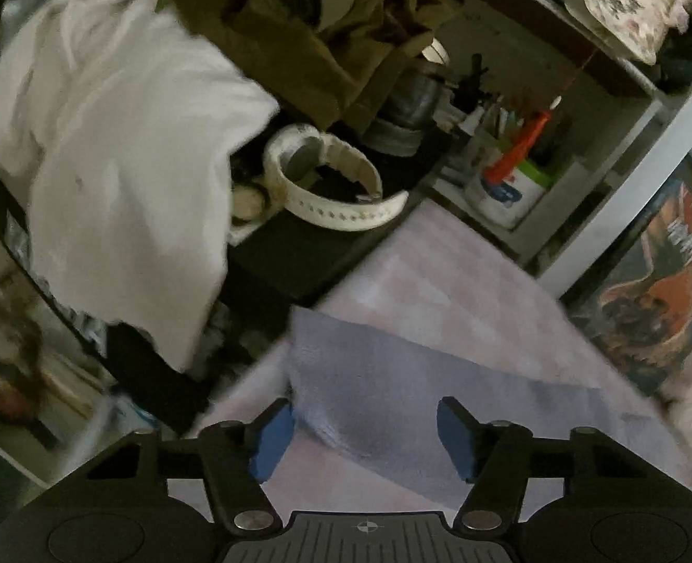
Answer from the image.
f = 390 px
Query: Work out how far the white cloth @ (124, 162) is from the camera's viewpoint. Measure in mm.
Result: approximately 194 mm
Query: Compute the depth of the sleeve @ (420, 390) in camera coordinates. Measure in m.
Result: approximately 0.215 m
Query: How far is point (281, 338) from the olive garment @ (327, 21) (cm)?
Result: approximately 21.1 cm
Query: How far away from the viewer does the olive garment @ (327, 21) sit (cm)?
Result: approximately 22.5 cm
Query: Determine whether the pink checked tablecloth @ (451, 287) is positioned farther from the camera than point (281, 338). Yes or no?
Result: yes
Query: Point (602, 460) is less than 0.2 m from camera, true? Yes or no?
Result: yes
